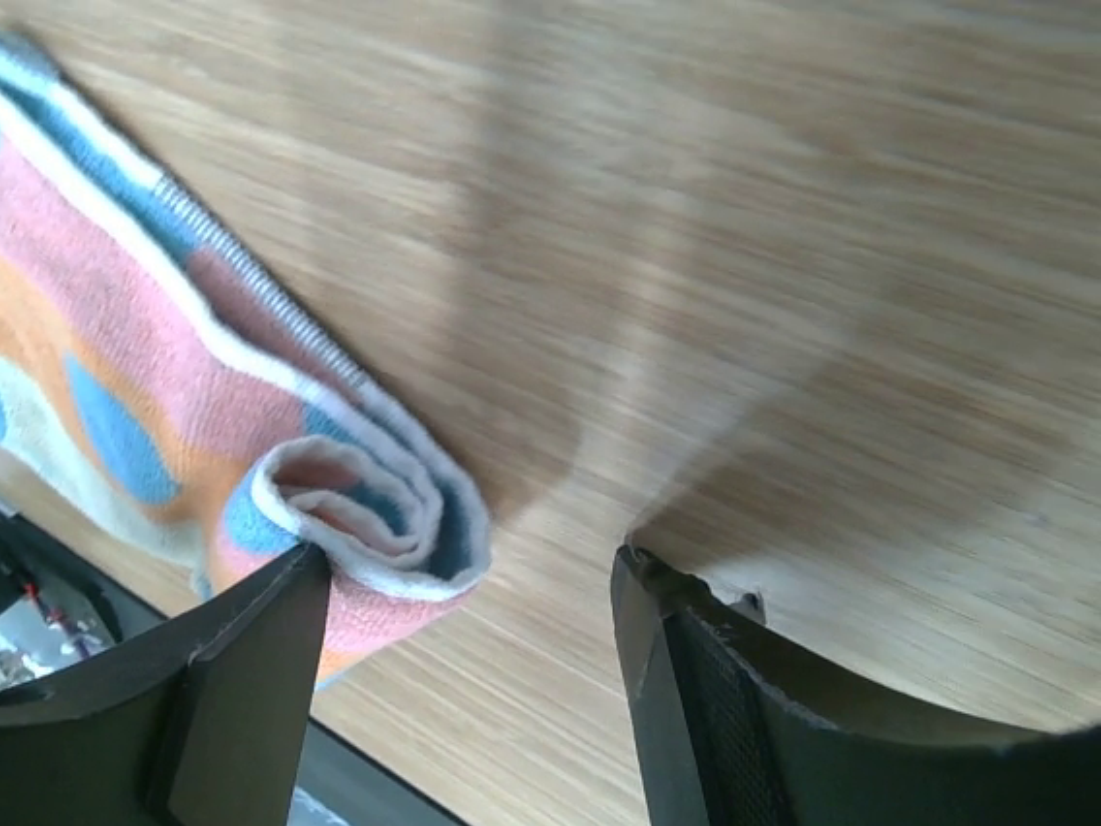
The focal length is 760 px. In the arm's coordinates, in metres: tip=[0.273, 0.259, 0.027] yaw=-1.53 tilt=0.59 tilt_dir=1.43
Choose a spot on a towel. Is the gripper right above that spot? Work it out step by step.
Towel: pixel (90, 324)
Going straight down, the gripper lands at: (513, 505)
Error right in the picture: about -0.110 m
Error up in the picture: about 0.014 m
Picture right, in the arm's axes = (cos(yaw), sin(yaw)) = (cos(-1.53), sin(-1.53)) = (0.041, -0.999)
Picture up, in the arm's axes = (-sin(yaw), cos(yaw)) = (0.999, 0.041)
Move = error right * picture right + error up * picture up = -0.110 * (0.041, -0.999) + 0.014 * (0.999, 0.041) = (0.009, 0.110) m
Target = tip + move = (0.273, 0.259) + (0.009, 0.110) = (0.282, 0.369) m
Length of the move = sqrt(0.009^2 + 0.110^2) = 0.110 m
Lined up (within 0.02 m)? 0.110 >= 0.02, so no
